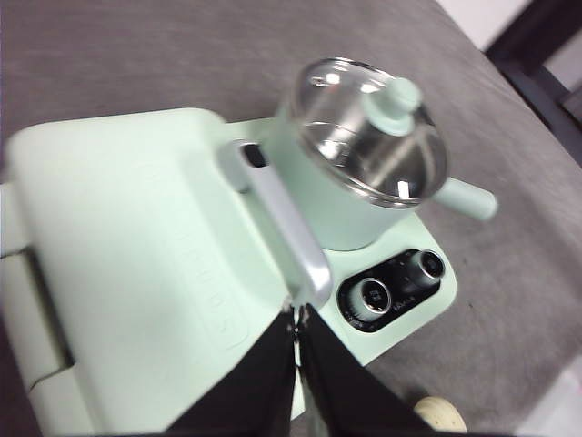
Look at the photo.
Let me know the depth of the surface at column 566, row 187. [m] 0.76 meters
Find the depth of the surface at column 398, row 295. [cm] 38 centimeters
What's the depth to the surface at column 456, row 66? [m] 0.83 meters
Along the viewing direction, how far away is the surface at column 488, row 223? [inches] 24 inches
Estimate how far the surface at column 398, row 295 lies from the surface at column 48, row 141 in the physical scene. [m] 0.31 meters
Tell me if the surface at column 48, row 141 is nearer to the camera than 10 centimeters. nope
